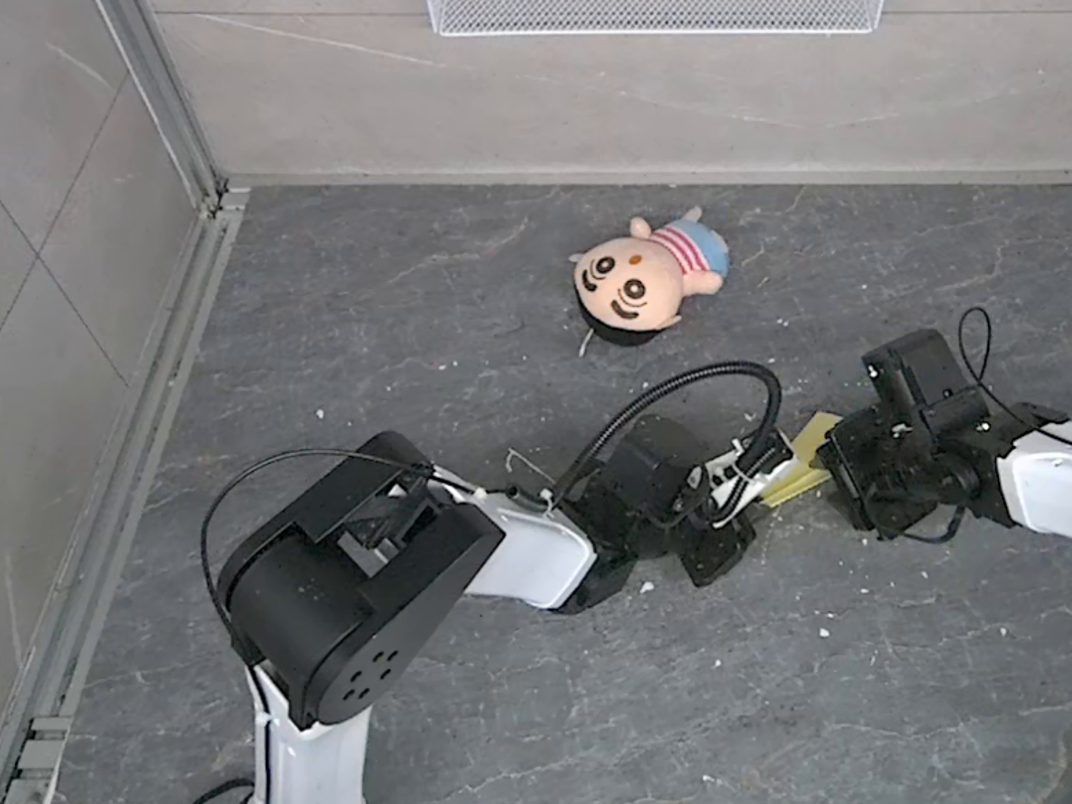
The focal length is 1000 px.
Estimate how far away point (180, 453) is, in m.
1.003
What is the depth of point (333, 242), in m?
1.169
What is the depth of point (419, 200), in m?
1.220
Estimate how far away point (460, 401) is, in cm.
103.1
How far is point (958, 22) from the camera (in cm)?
110.5
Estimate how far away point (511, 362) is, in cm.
106.7
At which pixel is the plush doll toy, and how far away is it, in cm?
(633, 287), 102.4 cm
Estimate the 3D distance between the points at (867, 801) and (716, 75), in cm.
75.2
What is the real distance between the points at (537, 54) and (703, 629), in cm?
63.7
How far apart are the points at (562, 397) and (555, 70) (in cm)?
38.5
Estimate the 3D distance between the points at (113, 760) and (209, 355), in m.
0.401
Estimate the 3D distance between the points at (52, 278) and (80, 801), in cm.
46.0
